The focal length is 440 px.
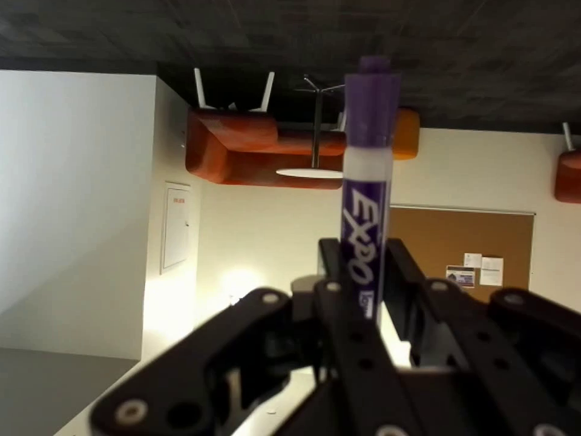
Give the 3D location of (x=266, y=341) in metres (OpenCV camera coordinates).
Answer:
(-0.006, 0.032, 0.115)

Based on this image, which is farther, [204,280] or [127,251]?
[204,280]

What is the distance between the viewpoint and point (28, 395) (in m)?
2.62

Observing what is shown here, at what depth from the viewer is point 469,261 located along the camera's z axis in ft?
14.97

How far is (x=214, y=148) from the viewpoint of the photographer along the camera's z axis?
385.6 cm

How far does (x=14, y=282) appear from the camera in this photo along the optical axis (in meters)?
3.42

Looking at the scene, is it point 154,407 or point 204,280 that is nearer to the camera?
point 154,407

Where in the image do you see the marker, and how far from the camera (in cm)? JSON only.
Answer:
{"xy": [367, 188], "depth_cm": 14.9}

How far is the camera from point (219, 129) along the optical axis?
3616 mm

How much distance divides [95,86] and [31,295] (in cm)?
170.0

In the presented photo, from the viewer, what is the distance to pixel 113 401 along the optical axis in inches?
3.32

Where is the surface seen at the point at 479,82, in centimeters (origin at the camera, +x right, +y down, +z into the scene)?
(136.0, -98.1, 325.0)

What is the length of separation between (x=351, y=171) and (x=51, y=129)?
3.81m

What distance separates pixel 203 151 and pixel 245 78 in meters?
0.67

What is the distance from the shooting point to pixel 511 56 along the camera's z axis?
2.72 metres

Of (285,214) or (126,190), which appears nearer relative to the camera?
(126,190)

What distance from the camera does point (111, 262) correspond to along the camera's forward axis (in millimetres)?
3397

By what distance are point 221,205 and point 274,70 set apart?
1.79 meters
